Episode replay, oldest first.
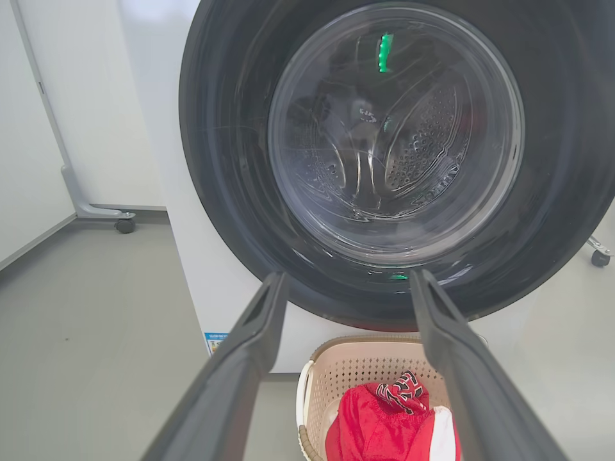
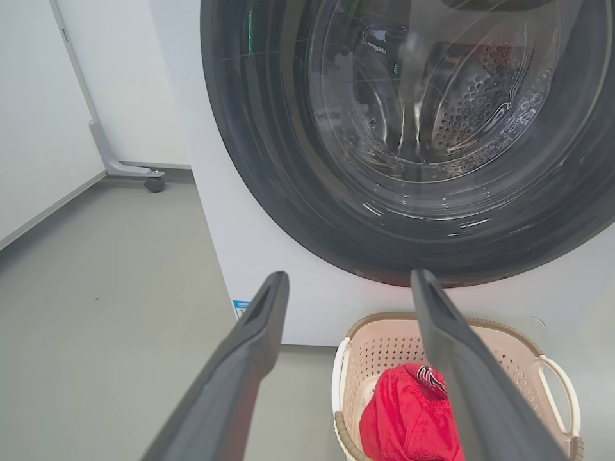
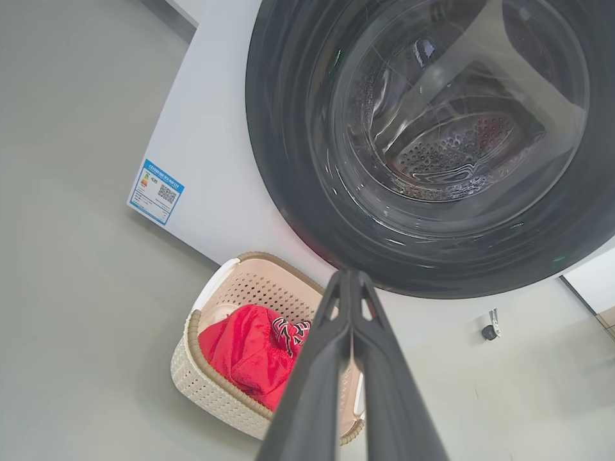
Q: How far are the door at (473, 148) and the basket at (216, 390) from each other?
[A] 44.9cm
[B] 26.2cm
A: A
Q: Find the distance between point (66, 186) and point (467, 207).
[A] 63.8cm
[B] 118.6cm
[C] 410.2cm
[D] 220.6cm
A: A
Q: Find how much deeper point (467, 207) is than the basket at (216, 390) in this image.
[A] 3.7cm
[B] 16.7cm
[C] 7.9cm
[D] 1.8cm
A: C
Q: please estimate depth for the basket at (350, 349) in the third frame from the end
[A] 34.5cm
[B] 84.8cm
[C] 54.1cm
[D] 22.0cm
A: C
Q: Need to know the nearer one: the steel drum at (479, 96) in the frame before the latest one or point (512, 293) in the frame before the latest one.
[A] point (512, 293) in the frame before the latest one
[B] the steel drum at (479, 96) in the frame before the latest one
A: B
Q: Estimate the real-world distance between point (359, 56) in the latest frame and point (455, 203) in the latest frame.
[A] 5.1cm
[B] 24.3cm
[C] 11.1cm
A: B
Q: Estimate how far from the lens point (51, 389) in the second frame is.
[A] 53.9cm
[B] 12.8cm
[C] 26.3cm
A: A
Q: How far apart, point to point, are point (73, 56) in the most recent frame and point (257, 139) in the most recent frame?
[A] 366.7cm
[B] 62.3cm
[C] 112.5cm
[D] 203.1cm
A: B
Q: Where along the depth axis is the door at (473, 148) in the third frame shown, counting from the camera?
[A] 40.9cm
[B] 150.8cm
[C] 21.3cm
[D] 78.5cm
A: A
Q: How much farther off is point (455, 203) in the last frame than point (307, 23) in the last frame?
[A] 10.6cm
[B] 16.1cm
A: A
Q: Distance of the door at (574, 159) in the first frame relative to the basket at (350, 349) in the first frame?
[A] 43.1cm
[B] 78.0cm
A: A
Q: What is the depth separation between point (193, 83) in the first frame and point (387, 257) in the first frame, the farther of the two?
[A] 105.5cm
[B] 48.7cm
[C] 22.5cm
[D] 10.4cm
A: D
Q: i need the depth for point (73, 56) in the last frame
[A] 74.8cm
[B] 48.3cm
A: A
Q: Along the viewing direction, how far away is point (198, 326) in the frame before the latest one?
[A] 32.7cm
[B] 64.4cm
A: B
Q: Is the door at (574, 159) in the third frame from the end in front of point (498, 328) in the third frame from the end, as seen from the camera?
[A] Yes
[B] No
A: A
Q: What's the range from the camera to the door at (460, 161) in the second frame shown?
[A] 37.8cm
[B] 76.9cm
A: A
